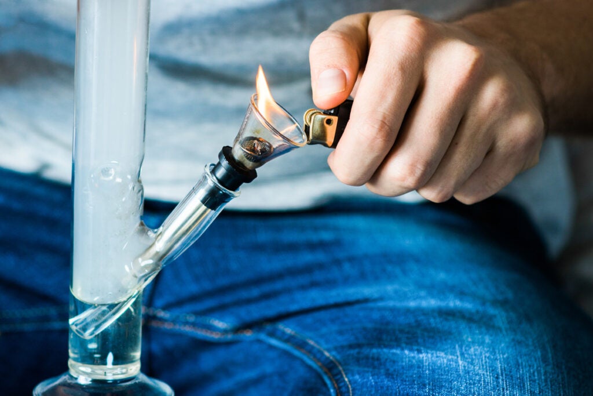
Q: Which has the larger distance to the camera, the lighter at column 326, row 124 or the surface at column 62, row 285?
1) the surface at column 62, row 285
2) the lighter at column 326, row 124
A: 1) the surface at column 62, row 285
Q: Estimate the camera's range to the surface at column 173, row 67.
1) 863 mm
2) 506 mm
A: 2) 506 mm
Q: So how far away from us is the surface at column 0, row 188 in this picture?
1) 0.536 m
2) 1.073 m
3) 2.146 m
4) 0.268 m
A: 1) 0.536 m
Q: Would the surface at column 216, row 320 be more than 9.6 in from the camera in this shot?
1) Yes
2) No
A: 1) Yes
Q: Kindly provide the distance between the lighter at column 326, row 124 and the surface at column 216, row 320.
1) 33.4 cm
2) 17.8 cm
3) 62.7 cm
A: 2) 17.8 cm
